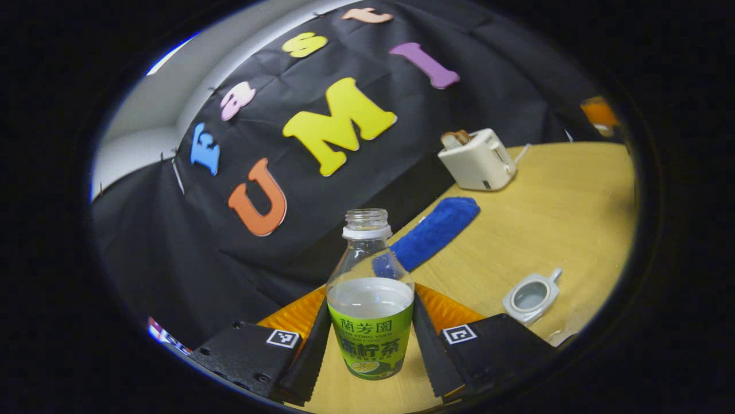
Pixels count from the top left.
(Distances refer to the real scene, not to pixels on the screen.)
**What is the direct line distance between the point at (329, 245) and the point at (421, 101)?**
A string stretched from the point at (329, 245) to the point at (421, 101) would measure 67.2 cm.

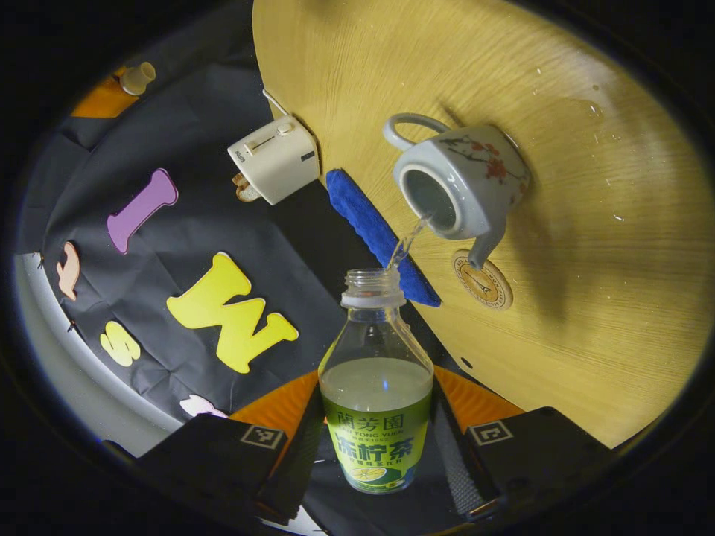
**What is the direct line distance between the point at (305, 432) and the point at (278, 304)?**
A string stretched from the point at (305, 432) to the point at (278, 304) would measure 55.4 cm.

